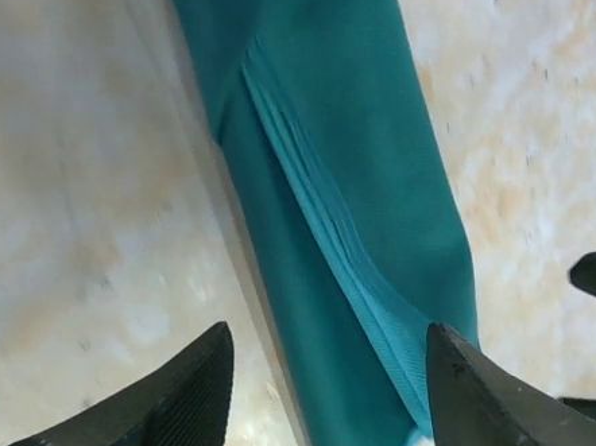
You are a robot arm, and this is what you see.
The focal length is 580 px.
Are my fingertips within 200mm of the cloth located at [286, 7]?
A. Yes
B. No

A

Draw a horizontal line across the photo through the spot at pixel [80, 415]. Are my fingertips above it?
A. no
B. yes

B

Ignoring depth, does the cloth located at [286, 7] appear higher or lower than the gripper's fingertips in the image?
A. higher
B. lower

A

